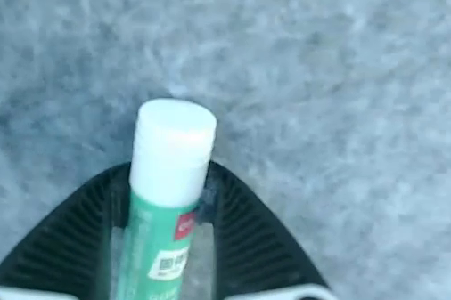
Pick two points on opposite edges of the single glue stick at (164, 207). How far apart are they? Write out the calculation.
Actual size ≈ 1.7 cm
Edge pixels: (130, 203), (194, 211)
Size in pixels = √((194 − 130)² + (211 − 203)²) = 64 px
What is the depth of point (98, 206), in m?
0.102
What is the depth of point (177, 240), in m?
0.111
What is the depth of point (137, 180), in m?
0.105
